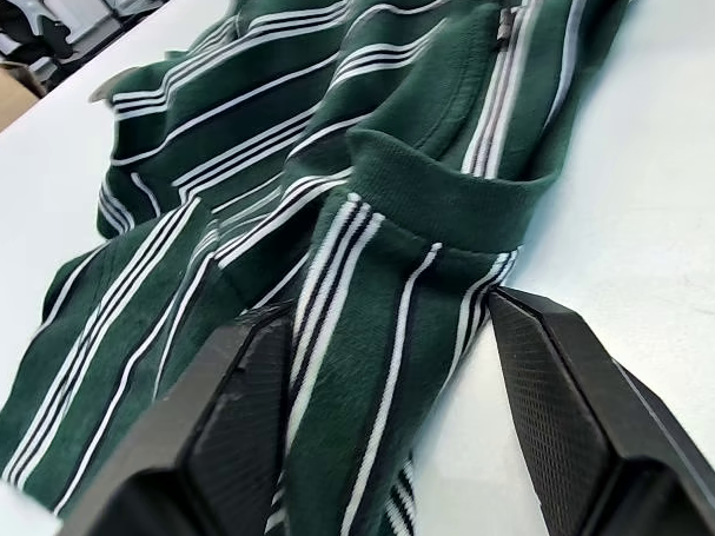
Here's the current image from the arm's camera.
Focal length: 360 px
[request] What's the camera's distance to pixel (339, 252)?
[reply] 95 millimetres
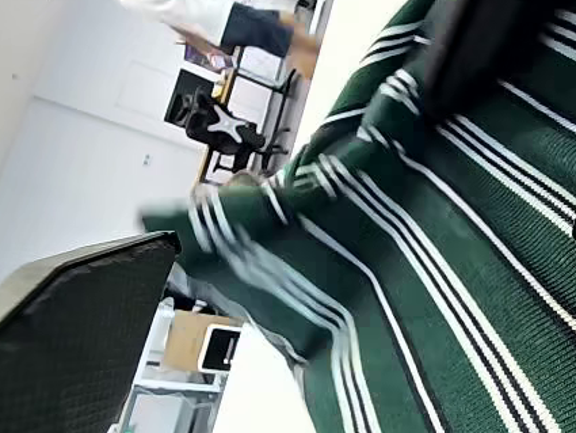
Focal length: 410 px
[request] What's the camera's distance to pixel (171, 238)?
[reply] 98 millimetres
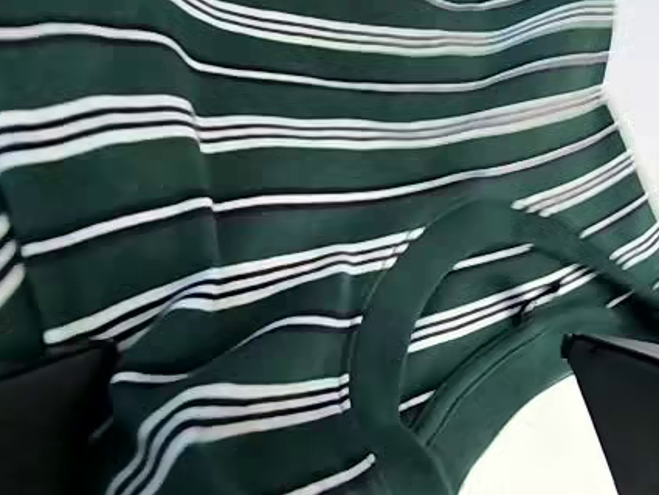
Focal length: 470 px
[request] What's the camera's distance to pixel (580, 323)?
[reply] 182 millimetres
